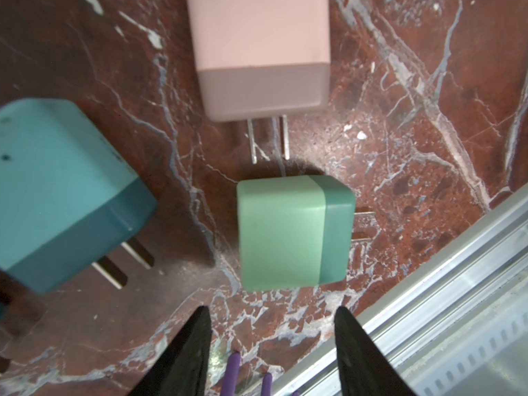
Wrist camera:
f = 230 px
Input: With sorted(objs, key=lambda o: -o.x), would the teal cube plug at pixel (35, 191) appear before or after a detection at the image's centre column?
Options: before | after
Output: after
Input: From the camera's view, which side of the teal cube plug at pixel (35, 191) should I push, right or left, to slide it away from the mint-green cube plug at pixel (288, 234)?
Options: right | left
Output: right
